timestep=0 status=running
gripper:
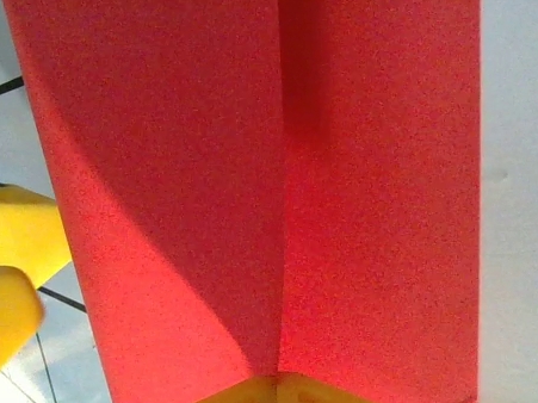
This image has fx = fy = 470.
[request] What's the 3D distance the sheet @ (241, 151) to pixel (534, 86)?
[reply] 53 mm
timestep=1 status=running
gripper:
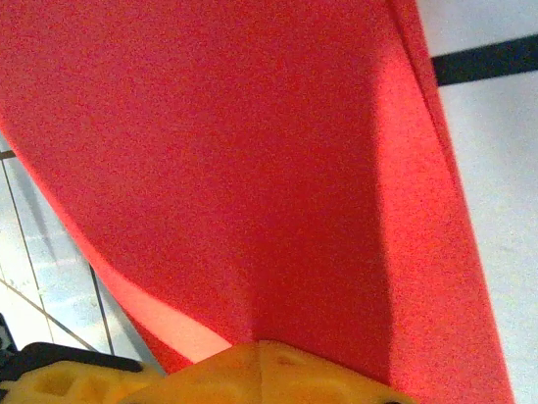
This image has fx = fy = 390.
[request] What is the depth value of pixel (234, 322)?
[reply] 91 mm
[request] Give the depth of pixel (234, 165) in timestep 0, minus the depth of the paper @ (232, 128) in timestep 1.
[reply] 30 mm
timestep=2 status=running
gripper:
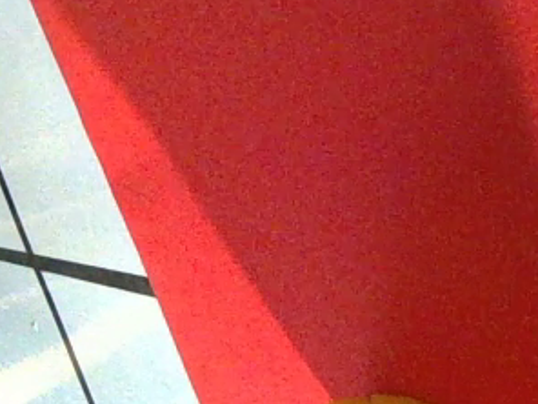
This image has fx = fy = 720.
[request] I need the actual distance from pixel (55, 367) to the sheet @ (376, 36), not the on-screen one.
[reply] 148 mm
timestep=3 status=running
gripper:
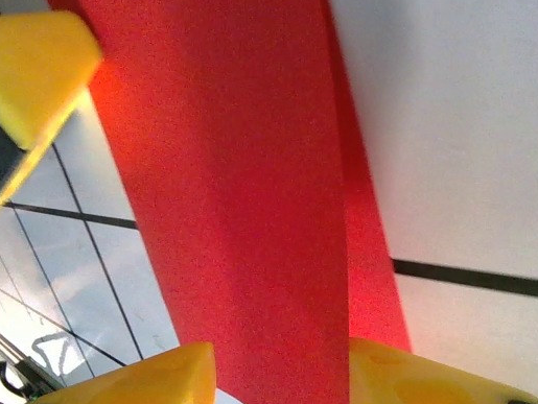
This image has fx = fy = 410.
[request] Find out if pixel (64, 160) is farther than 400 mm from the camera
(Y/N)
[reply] N
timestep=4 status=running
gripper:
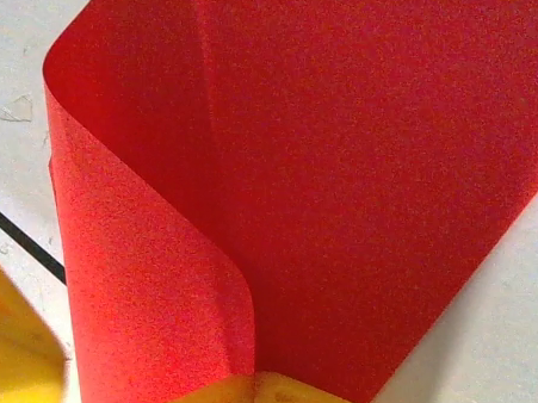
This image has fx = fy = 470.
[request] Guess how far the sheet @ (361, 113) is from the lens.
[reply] 86 mm
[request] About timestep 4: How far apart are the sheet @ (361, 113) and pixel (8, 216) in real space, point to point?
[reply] 99 mm
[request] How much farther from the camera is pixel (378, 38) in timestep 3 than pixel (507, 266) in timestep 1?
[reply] 20 mm
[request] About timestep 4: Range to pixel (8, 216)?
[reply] 125 mm
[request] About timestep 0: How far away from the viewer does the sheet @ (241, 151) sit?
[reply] 98 mm
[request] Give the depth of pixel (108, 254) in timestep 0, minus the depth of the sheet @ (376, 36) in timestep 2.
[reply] 48 mm
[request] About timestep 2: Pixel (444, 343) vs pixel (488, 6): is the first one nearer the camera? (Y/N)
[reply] N
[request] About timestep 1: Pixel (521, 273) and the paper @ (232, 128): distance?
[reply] 49 mm
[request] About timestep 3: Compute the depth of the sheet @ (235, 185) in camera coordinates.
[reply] 112 mm
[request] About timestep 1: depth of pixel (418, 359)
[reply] 64 mm
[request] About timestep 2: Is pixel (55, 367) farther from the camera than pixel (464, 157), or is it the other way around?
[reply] pixel (55, 367)
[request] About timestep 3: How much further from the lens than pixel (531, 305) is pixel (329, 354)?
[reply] 39 mm
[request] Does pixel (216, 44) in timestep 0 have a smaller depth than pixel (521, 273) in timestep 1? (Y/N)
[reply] N
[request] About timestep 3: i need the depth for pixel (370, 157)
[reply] 83 mm
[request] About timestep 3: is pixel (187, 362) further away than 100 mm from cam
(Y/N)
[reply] N
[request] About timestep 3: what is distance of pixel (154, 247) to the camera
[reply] 155 mm
